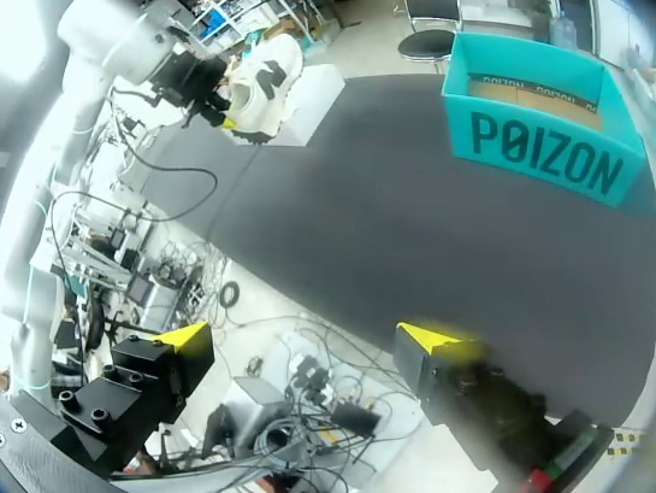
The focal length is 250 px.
Does the spot at pixel x=283, y=321 lie farther from the camera than the spot at pixel x=486, y=285?
[a] Yes
[b] No
a
Check whether the distance from the camera to the spot at pixel x=261, y=229 is below 28 centimeters.
[a] No
[b] Yes
a
How do the spot at pixel x=319, y=144 and the spot at pixel x=423, y=112 compare, which is closer to the camera?
[a] the spot at pixel x=423, y=112
[b] the spot at pixel x=319, y=144
a
Work out how far the spot at pixel x=319, y=144 is from the spot at pixel x=317, y=100.
[a] 14.4 centimeters
[b] 5.2 centimeters
[c] 8.6 centimeters
a
So how far is the spot at pixel x=261, y=229 from the spot at pixel x=283, y=321?
[a] 278.6 centimeters
[b] 89.5 centimeters
[c] 157.9 centimeters
b
